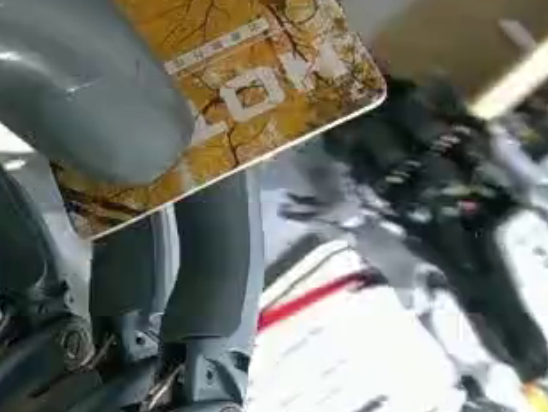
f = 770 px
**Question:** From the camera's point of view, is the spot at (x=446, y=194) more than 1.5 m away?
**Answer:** yep

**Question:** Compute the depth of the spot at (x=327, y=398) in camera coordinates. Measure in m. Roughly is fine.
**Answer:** 8.2 m

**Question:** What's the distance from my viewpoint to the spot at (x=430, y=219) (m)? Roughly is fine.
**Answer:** 2.1 m

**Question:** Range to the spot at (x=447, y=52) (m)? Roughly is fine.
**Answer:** 2.9 m

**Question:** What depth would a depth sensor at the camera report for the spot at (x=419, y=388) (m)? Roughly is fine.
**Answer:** 7.9 m

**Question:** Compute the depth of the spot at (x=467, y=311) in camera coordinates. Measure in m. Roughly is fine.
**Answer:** 2.0 m

